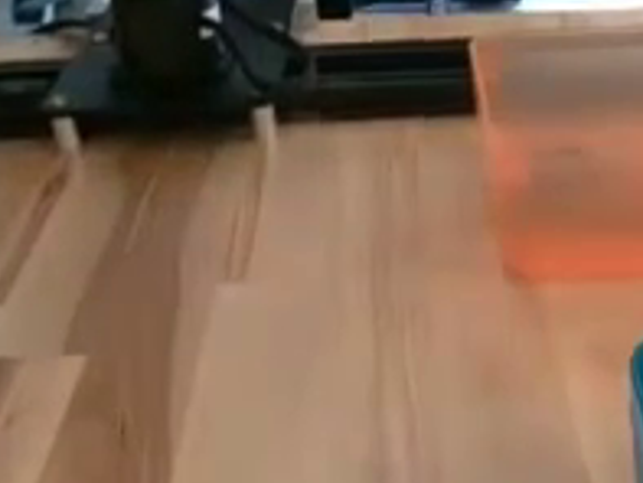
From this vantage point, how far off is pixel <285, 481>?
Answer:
It's about 337 mm away.
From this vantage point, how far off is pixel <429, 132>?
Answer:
It's about 577 mm away.
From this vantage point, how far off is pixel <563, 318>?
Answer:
It's about 405 mm away.
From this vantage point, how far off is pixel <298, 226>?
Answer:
It's about 494 mm away.
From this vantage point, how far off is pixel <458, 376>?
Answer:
It's about 379 mm away.
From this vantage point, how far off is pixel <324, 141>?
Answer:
It's about 575 mm away.
